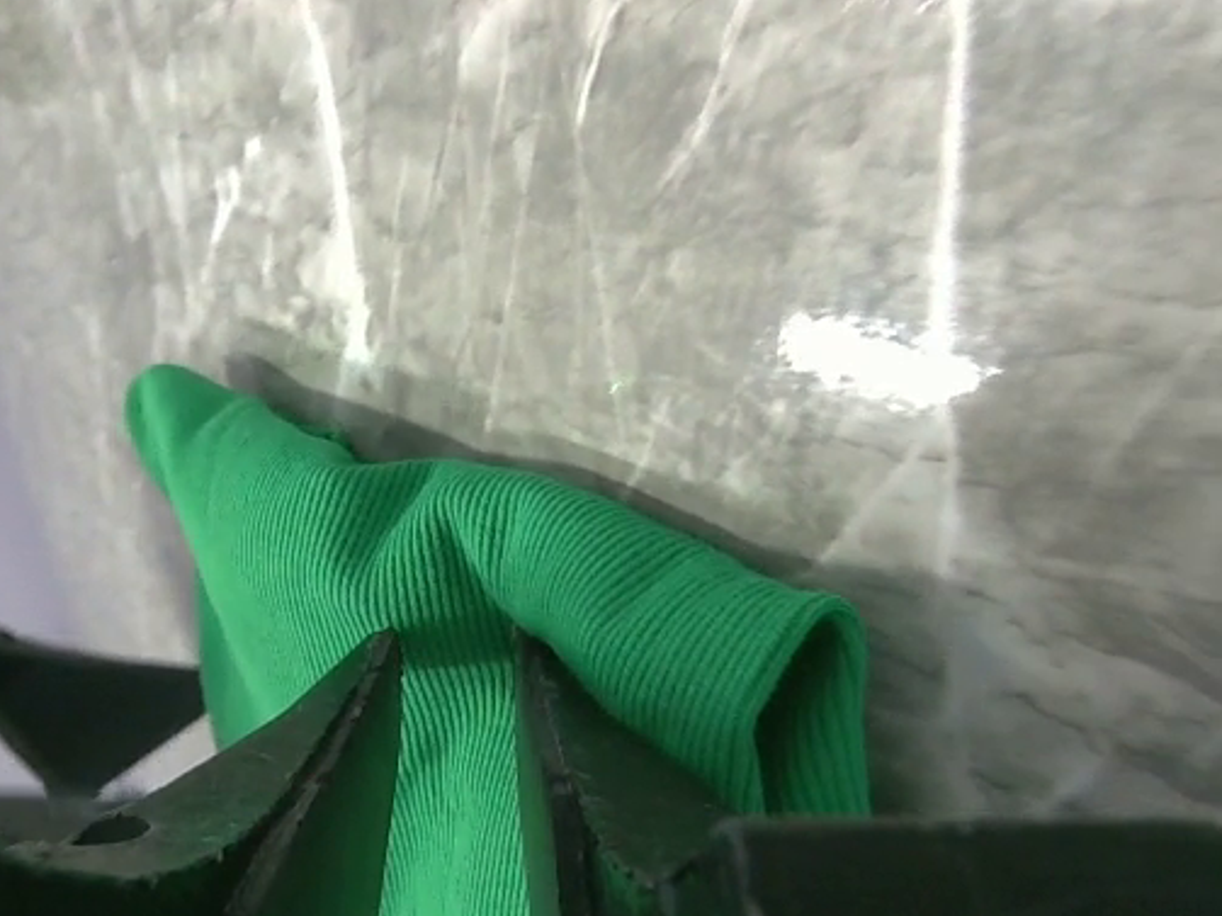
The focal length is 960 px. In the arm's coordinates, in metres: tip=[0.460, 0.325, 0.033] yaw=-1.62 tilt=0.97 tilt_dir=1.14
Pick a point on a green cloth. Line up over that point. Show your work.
Green cloth: pixel (321, 550)
Where the gripper would land: (455, 652)
Error right in the picture ≈ -0.024 m
Error up in the picture ≈ 0.011 m
Picture right, in the arm's axes = (cos(yaw), sin(yaw)) = (cos(-1.62), sin(-1.62)) = (-0.049, -0.999)
Picture up, in the arm's axes = (-sin(yaw), cos(yaw)) = (0.999, -0.049)
Move = error right × picture right + error up × picture up = -0.024 × (-0.049, -0.999) + 0.011 × (0.999, -0.049) = (0.012, 0.023) m
New position = tip + move = (0.460, 0.325) + (0.012, 0.023) = (0.472, 0.348) m
Distance to move = √(0.012² + 0.023²) = 0.026 m
Lined up before moving (within 0.02 m)? 0.026 ≥ 0.02, so no
